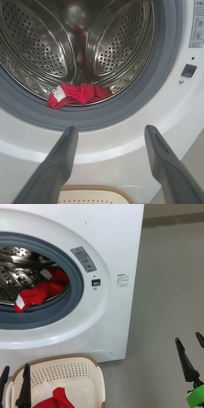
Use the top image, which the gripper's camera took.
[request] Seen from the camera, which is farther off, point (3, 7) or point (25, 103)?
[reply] point (3, 7)
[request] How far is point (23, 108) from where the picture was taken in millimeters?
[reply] 310
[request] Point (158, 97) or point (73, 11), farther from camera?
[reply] point (73, 11)
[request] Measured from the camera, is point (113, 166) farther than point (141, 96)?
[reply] Yes
